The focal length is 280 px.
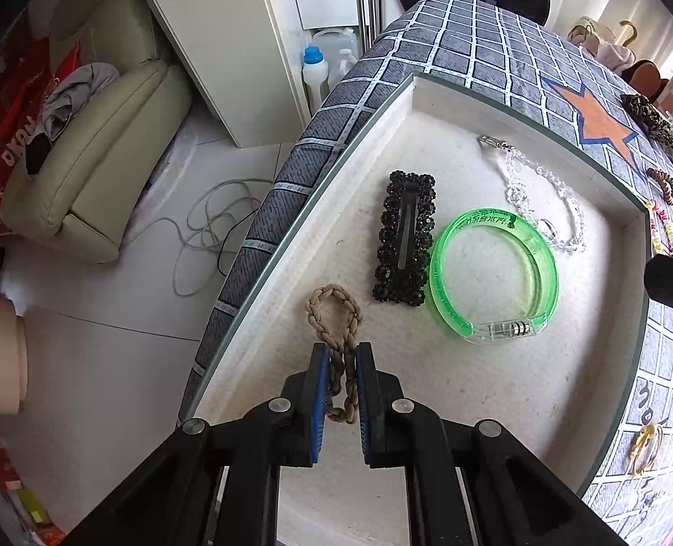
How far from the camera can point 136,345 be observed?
752 millimetres

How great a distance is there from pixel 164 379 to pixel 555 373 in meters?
0.934

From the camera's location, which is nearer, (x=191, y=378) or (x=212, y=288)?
(x=191, y=378)

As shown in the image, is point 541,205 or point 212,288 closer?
point 541,205

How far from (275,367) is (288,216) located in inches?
3.54

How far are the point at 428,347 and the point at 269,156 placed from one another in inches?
35.60

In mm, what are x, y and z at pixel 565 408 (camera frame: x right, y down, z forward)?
(137, 81, 112)

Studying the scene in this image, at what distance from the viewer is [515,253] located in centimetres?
14.1

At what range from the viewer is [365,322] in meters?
0.142

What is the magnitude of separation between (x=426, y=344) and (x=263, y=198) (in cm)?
79.5

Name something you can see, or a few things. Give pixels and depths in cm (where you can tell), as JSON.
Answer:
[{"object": "shallow white tray", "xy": [477, 401], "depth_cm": 12.3}, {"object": "tan braided hair tie", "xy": [334, 294]}, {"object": "black beaded hair clip", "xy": [404, 237], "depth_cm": 14.6}, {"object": "sofa", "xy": [91, 160]}, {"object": "clear bead bracelet", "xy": [568, 205]}, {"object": "green bangle", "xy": [491, 217]}]

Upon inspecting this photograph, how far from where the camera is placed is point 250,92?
66.2cm

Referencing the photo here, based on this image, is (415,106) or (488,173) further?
(415,106)

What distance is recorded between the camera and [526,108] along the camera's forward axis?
17.8 cm

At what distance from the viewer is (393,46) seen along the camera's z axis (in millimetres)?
213

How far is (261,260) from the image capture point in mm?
163

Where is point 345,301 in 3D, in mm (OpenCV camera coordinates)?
(5, 15, 144)

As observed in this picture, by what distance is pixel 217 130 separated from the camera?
95.4 cm
